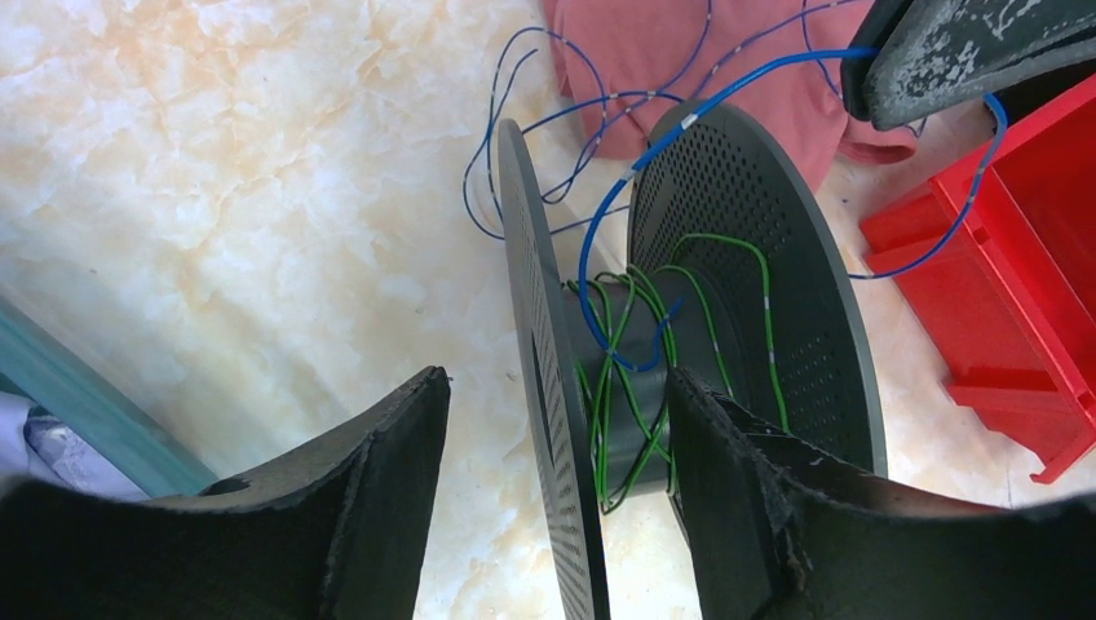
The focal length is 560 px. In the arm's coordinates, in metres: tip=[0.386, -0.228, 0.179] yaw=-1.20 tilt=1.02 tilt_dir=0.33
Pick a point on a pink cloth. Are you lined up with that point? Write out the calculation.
Pink cloth: at (637, 35)
Where the gripper would land if lowered straight down: (540, 389)
Gap right in the picture ≈ 0.047 m
Gap up in the picture ≈ 0.177 m
Picture right, in the arm's axes = (cos(yaw), sin(yaw)) = (cos(-1.20), sin(-1.20)) = (0.362, -0.932)
Picture up, in the arm's axes = (-sin(yaw), cos(yaw)) = (0.932, 0.362)
Move = gap right × picture right + gap up × picture up = 0.047 × (0.362, -0.932) + 0.177 × (0.932, 0.362) = (0.182, 0.020) m
Goal = tip + move = (0.386, -0.228) + (0.182, 0.020) = (0.568, -0.208) m
Length of the move = √(0.182² + 0.020²) = 0.183 m
Lined up (within 0.02 m)? 0.183 ≥ 0.02, so no
